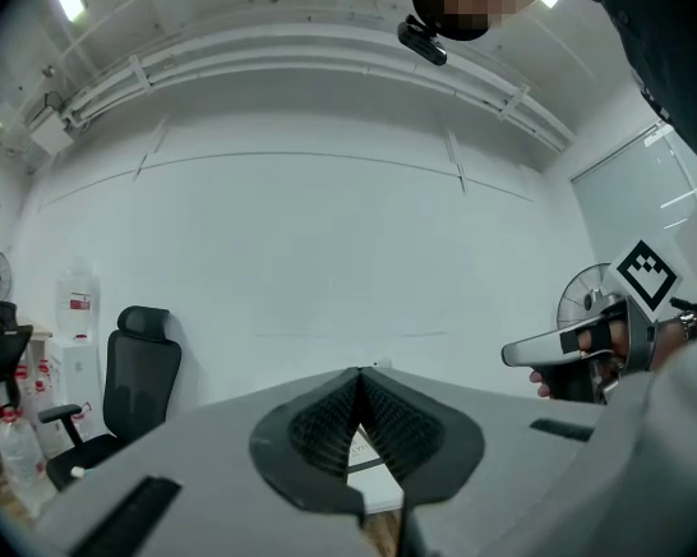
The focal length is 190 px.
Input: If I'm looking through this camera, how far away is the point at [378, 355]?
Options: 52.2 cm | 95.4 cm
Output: 95.4 cm
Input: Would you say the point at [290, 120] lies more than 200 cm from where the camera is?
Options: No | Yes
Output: No
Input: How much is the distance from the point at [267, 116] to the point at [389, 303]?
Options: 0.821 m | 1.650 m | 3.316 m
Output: 1.650 m
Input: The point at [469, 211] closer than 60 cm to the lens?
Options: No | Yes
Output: No
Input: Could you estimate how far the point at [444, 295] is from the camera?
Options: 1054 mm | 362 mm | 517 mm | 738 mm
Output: 1054 mm
